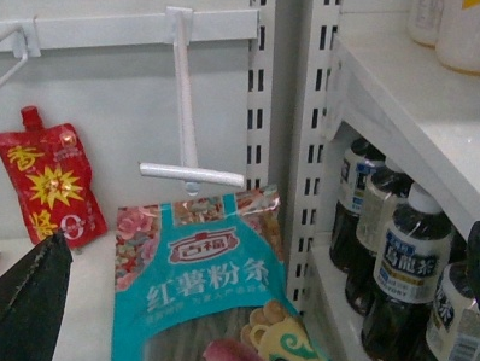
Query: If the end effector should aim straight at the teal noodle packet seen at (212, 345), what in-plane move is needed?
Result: left 0.015m; down 0.283m
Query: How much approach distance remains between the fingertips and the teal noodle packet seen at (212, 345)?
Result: ~0.190m
